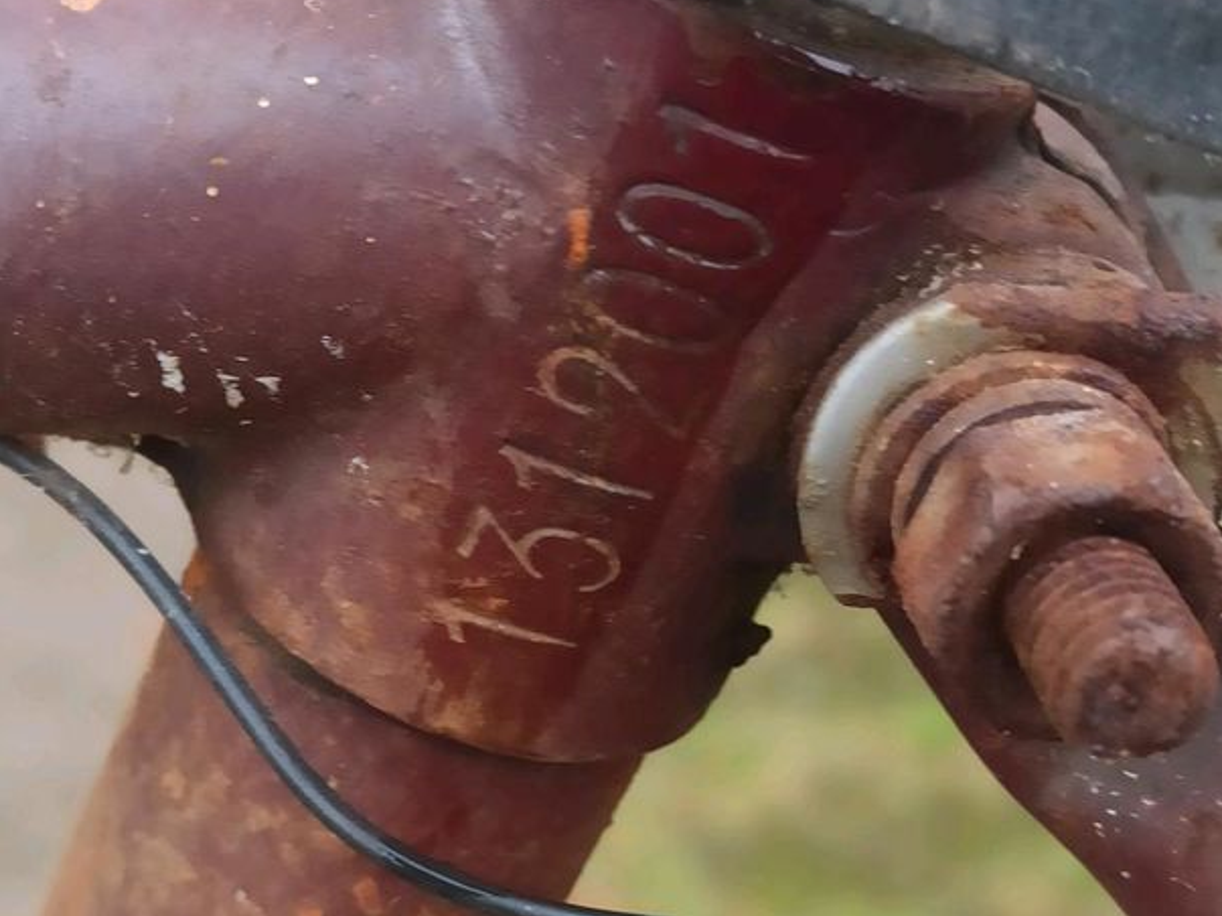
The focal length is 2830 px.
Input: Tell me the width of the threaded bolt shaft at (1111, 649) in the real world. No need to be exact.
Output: It's about 1 cm across.
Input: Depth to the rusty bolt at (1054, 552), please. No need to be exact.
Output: It's 14 cm away.
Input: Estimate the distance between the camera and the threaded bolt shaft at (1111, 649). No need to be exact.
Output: About 14 cm.
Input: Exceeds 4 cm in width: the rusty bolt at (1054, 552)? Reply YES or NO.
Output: NO
